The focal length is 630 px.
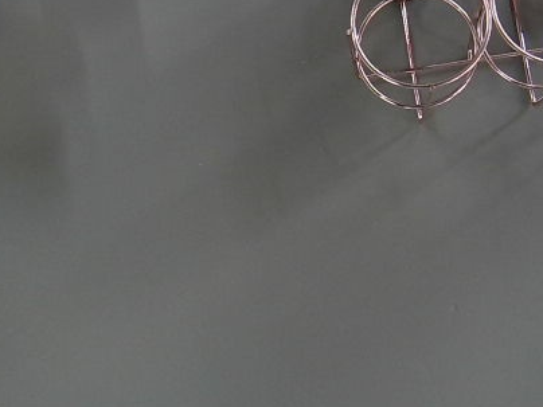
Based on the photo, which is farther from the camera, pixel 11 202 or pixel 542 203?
pixel 11 202

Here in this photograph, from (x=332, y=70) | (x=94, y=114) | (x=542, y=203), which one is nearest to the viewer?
(x=542, y=203)

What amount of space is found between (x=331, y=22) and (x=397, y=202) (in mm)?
157

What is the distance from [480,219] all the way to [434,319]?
0.274 ft

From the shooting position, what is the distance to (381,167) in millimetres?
487

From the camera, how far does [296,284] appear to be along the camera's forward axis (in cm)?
49.3

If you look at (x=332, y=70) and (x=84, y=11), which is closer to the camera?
(x=332, y=70)

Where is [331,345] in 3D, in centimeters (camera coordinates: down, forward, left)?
(10.9, 48.4, -4.6)

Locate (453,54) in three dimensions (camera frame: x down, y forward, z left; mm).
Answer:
(-119, 482, -145)

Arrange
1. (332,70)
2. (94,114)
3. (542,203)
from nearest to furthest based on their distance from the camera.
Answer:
(542,203), (332,70), (94,114)

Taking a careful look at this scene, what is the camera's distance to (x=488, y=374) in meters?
0.46

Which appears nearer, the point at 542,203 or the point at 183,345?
the point at 542,203

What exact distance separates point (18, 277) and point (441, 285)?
34.2 centimetres

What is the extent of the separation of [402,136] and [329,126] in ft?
0.19

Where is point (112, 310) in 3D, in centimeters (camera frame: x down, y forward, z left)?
(8.6, 52.0, 12.6)

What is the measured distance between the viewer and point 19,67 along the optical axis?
552 mm

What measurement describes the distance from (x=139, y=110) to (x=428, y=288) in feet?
0.90

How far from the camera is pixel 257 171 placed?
1.660ft

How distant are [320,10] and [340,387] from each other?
301 mm

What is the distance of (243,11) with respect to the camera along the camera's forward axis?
518mm

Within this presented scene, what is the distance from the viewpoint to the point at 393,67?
1.611 feet

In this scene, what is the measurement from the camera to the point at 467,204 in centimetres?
47.2

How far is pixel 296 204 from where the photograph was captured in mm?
498
